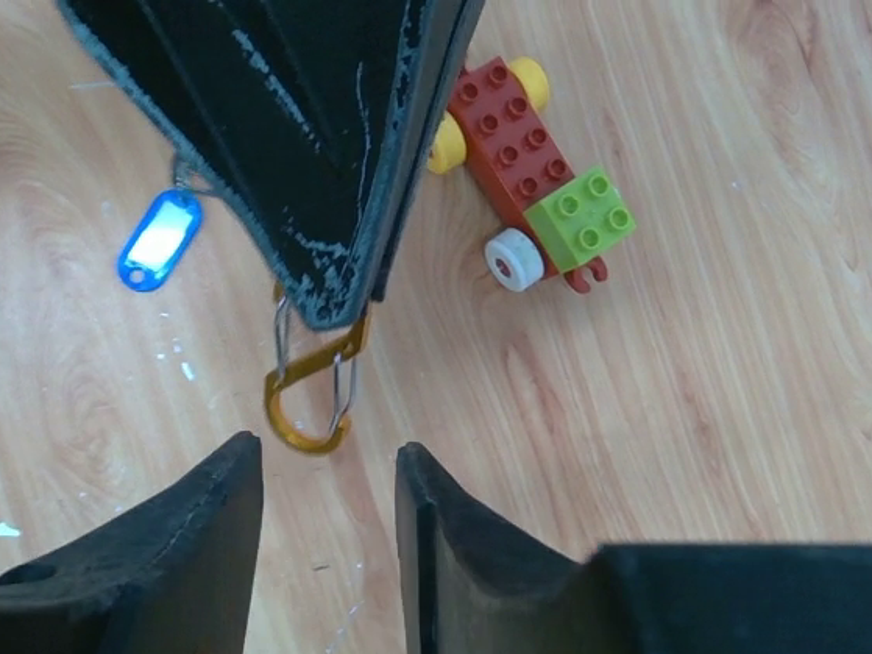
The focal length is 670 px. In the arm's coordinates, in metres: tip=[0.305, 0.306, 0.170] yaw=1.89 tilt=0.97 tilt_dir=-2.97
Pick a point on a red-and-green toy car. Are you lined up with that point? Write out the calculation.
Red-and-green toy car: pixel (526, 156)
Where the gripper would land if lowered straight down: (276, 437)
Gap right in the image ~ 0.108 m
Gap up in the image ~ 0.122 m
Image right, in the arm's axes = (cos(yaw), sin(yaw)) = (cos(1.89), sin(1.89)) = (-0.314, 0.949)
Image up, in the arm's axes = (-sin(yaw), cos(yaw)) = (-0.949, -0.314)
Move = gap right * image right + gap up * image up = 0.108 * (-0.314, 0.949) + 0.122 * (-0.949, -0.314) = (-0.150, 0.064) m
New position = tip + move = (0.305, 0.306) + (-0.150, 0.064) = (0.155, 0.370) m
Distance to move = sqrt((-0.150)**2 + 0.064**2) = 0.163 m
Lined up (within 0.02 m)? 0.163 >= 0.02, so no
